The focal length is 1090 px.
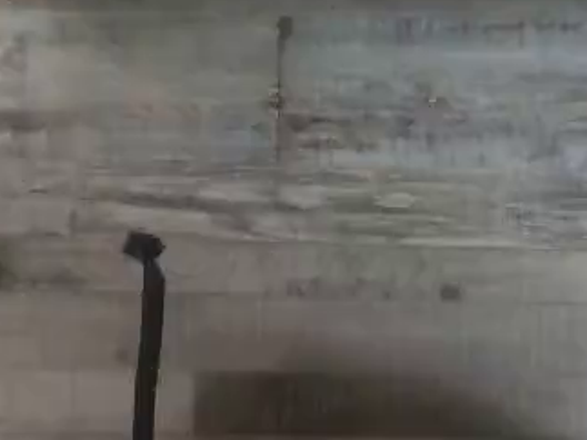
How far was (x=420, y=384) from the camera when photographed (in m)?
0.95

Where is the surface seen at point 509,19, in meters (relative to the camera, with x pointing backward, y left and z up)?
(-0.975, -0.193, 0.179)

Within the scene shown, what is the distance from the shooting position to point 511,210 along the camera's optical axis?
95.8 centimetres

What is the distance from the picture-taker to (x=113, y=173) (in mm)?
983

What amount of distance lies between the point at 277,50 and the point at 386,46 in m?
0.10

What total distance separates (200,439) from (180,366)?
66 mm

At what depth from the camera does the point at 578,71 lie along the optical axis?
3.172 ft

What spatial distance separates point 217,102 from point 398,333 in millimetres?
260

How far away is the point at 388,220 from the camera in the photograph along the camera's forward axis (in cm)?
96.4

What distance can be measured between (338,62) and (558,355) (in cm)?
32.4

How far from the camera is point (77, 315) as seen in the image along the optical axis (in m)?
0.98

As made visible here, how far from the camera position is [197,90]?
985 mm

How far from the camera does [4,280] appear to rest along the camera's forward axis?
0.98m

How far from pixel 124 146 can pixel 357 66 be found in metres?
0.22

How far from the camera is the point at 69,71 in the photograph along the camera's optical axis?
0.99m

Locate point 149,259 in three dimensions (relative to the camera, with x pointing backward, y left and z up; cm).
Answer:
(-97.6, 12.6, -3.5)

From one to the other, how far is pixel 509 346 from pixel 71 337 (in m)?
0.39

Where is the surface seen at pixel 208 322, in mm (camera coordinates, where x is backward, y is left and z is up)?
(-968, 75, -90)
